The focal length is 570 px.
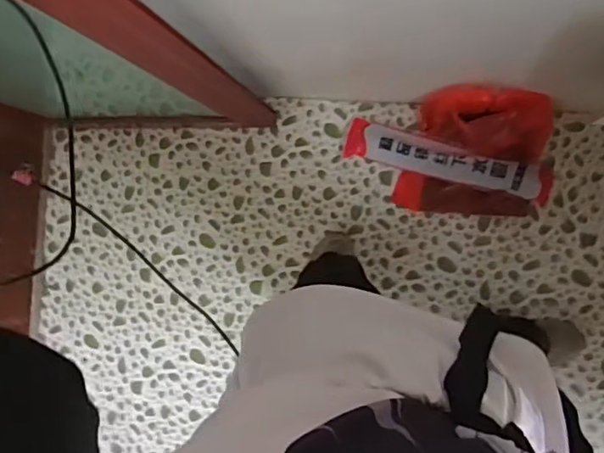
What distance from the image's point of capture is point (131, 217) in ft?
4.806

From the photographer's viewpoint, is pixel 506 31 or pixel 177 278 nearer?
pixel 506 31

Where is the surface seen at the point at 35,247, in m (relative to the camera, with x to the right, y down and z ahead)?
(-0.695, 0.054, 1.493)

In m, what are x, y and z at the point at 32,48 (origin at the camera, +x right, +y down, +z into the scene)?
(-0.652, -0.430, 1.387)

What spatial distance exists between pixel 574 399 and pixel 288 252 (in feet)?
2.411

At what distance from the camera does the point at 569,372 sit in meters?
1.297

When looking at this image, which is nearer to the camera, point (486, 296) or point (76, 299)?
point (486, 296)

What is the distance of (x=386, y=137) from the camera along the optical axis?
1311mm

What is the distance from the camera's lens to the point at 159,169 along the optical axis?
143.8cm

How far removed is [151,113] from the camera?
1428 millimetres

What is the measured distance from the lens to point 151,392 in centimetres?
145.7

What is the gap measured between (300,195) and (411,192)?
0.262 meters

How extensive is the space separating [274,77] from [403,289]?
1.898ft

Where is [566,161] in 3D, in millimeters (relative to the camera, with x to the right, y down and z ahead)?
(594, -146, 1288)

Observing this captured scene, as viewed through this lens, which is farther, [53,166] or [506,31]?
[53,166]

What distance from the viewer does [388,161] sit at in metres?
1.326

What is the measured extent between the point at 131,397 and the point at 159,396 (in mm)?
80

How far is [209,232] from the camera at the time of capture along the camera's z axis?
1425 millimetres

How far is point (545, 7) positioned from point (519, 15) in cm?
5.6

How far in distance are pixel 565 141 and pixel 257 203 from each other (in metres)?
0.722

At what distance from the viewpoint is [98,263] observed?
4.810ft
